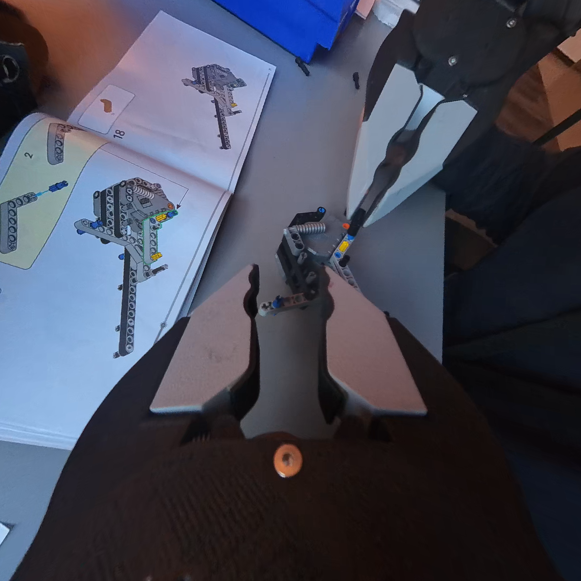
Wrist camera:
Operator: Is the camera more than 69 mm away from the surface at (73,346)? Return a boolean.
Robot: true
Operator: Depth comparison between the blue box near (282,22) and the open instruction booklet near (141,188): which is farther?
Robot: the blue box
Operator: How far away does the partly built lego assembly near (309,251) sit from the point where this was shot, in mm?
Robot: about 179 mm
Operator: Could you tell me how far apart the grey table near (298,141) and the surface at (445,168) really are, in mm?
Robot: about 185 mm
